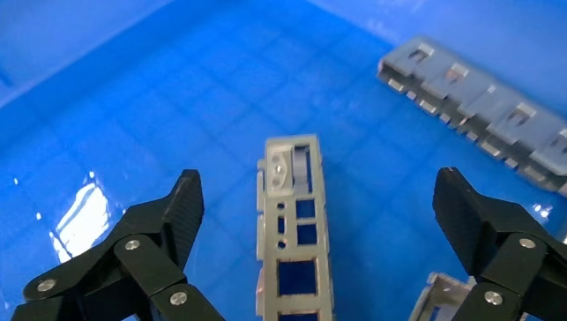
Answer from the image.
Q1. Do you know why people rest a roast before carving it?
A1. Resting lets the juices settle back through the meat, so less runs out when it is cut.

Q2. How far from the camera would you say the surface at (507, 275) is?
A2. about 3.6 inches

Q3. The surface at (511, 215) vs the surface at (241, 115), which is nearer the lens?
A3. the surface at (511, 215)

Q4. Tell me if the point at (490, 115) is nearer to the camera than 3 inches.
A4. no

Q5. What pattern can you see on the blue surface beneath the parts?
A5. It has a grid of thin lines forming squares.

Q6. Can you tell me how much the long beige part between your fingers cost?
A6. I can't tell its price from the photo.

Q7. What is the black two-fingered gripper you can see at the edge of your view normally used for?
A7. Grasping and moving objects

